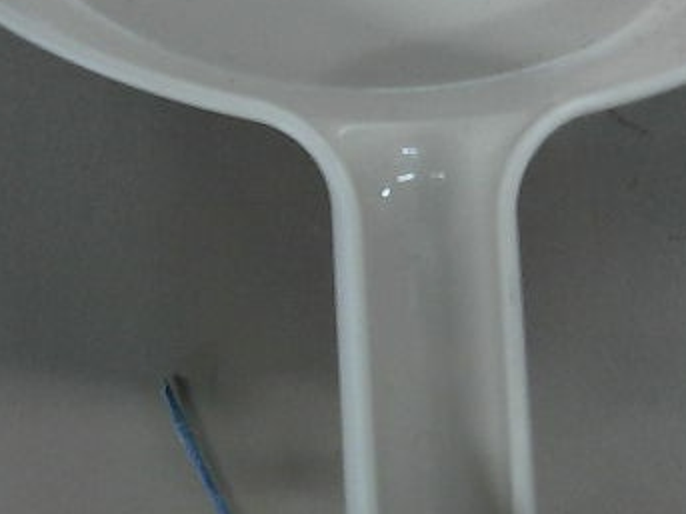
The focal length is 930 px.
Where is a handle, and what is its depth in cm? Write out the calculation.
Location: (439, 495)
Opposite edges: (344, 450), (528, 443)
Span in pixels = √((528 - 344)² + (450 - 443)²) = 184 px
Physical span ≈ 3.0 cm
Depth = focal length × physical span / span in pixels = 930 × 3.0 / 184 = 15.2 cm
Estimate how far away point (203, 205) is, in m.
0.243
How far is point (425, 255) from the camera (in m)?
0.151
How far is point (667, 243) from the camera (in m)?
0.248
